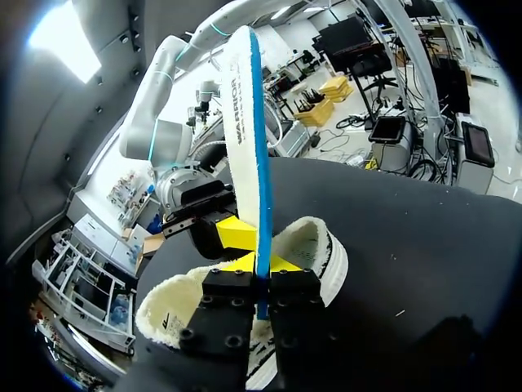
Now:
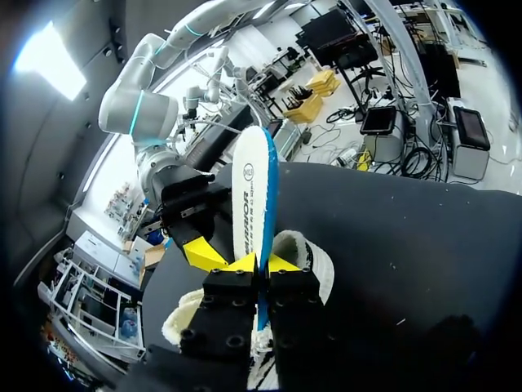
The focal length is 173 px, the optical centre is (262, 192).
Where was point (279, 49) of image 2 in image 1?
[295, 51]
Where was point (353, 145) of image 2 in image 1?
[360, 152]
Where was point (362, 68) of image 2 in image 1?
[376, 77]
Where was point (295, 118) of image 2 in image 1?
[306, 121]
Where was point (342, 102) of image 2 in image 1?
[353, 109]
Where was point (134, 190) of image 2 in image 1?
[138, 178]
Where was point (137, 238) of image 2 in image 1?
[137, 226]
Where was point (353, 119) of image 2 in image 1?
[363, 127]
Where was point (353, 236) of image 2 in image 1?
[357, 228]
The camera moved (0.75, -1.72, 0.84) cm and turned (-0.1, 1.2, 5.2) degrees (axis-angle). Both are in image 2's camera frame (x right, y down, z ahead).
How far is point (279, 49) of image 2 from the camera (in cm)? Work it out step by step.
Match in image 1: (295, 51)
Lens distortion: too large to triangulate
Depth ≈ 462.8 cm
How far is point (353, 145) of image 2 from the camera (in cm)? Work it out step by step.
Match in image 1: (360, 152)
Lens distortion: too large to triangulate
Depth ≈ 128.3 cm
